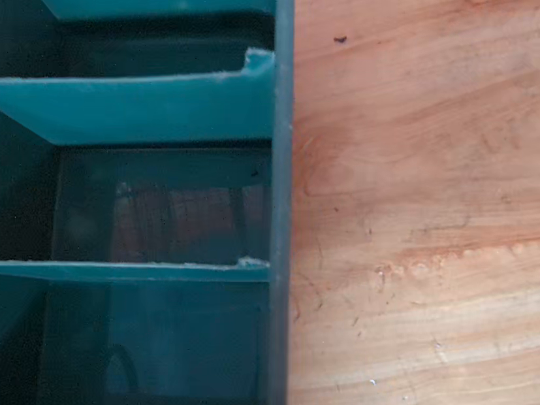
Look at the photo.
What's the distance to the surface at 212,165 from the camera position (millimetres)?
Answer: 213 mm or so.
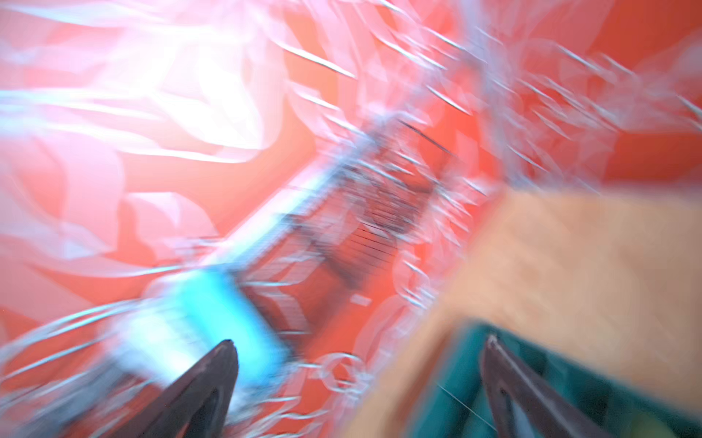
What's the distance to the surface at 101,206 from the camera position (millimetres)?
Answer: 294 mm or so.
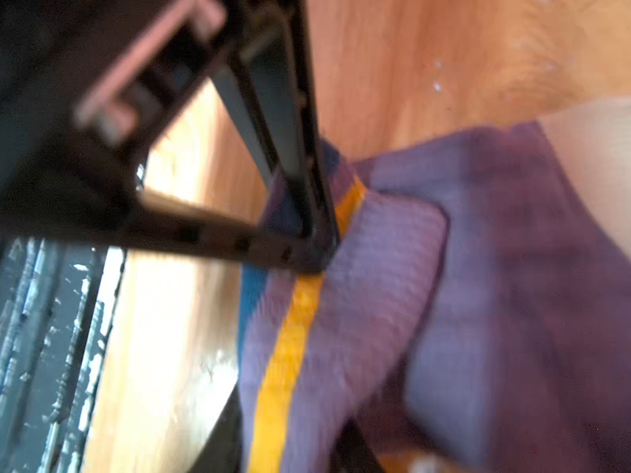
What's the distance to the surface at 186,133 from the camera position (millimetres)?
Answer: 131 mm or so.
